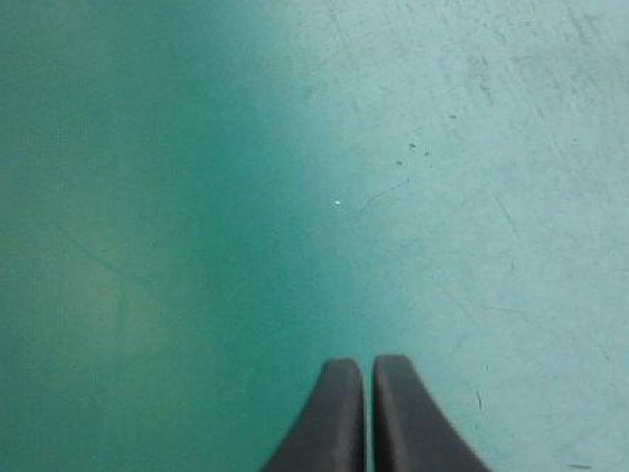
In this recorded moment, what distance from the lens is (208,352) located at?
0.364 metres

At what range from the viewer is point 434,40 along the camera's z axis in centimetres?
42.2

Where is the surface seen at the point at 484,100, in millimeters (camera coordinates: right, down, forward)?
(97, -77, 396)

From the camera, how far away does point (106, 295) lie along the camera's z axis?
0.390m

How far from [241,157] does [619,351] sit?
0.228 m

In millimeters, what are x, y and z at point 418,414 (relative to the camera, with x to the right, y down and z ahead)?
(14, 24, 94)

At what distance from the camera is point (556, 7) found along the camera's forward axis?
41.4 centimetres

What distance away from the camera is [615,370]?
0.320 meters

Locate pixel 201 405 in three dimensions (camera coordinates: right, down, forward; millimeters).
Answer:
(-55, 83, 353)

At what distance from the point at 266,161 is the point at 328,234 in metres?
0.062

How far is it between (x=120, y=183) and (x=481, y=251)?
21.2 cm

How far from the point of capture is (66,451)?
35.7 cm

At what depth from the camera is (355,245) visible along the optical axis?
1.223ft

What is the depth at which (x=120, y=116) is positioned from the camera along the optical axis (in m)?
0.444

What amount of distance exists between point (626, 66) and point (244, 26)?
23.4 cm

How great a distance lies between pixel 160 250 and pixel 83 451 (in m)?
0.109

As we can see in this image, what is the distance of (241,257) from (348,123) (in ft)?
0.328

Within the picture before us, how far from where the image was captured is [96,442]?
35.6 centimetres
